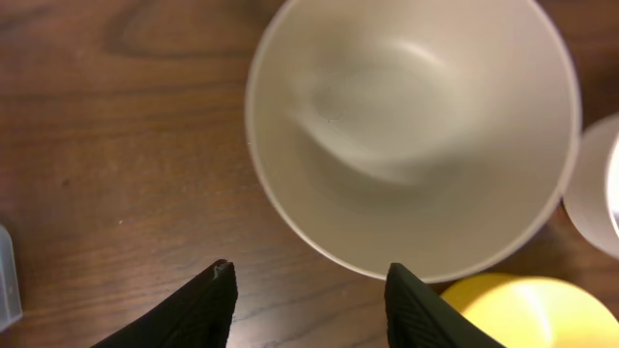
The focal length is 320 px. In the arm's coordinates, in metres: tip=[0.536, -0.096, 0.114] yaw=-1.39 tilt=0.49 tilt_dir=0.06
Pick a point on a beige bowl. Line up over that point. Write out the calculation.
Beige bowl: at (411, 127)
Going straight down, the gripper lands at: (296, 233)
Offset right in the image ≈ 0.082 m
Offset up in the image ≈ 0.075 m
Image right, in the arm's axes = (cos(yaw), sin(yaw)) = (cos(-1.39), sin(-1.39)) = (0.180, -0.984)
Image up, in the arm's axes = (-sin(yaw), cos(yaw)) = (0.984, 0.180)
Move = offset right * image right + offset up * image up = 0.082 * (0.180, -0.984) + 0.075 * (0.984, 0.180) = (0.089, -0.067) m
Goal = tip + move = (0.536, -0.096) + (0.089, -0.067) = (0.625, -0.163) m
Distance to move = sqrt(0.089^2 + (-0.067)^2) = 0.111 m
Lined up before the move (within 0.02 m)? 0.111 >= 0.02, so no
